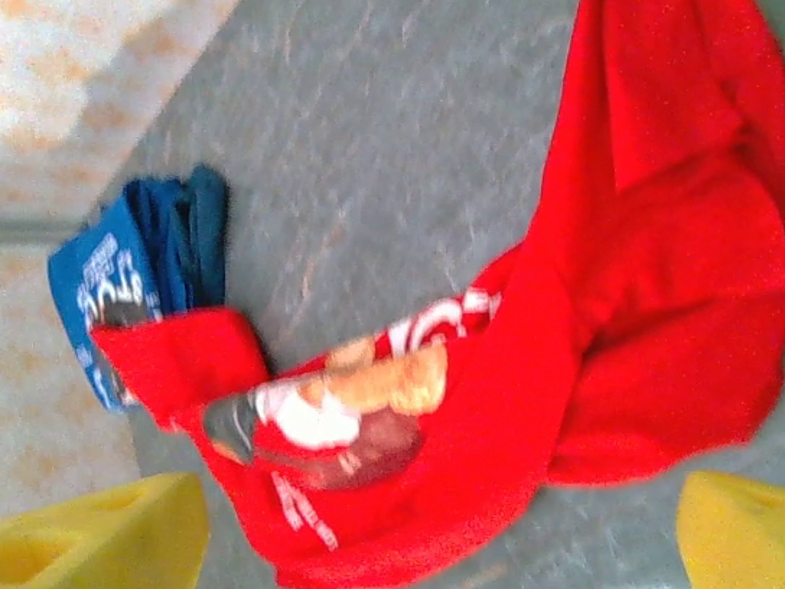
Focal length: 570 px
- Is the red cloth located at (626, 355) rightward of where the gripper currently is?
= yes
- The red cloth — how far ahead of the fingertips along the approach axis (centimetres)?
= 15.8
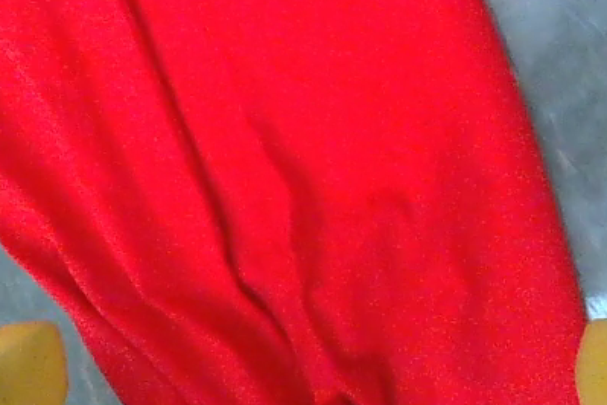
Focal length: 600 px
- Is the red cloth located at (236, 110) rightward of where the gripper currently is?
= no
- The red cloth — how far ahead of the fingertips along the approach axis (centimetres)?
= 13.6
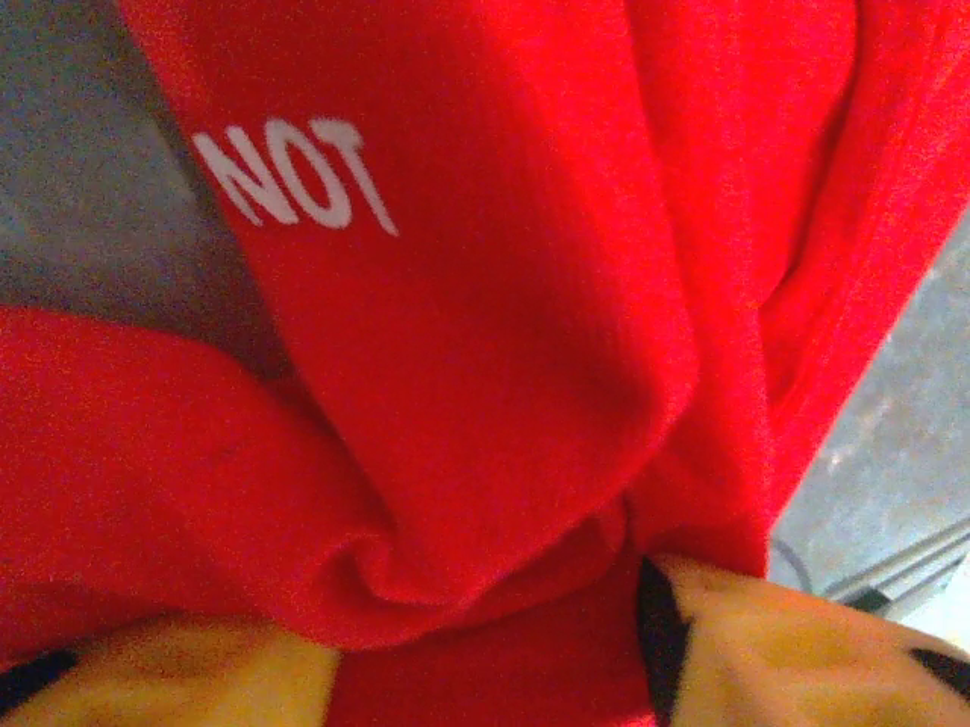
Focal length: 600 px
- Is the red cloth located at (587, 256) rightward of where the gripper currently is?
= yes
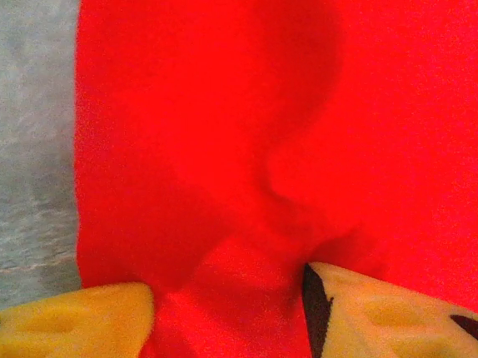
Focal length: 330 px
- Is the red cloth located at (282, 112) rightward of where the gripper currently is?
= yes
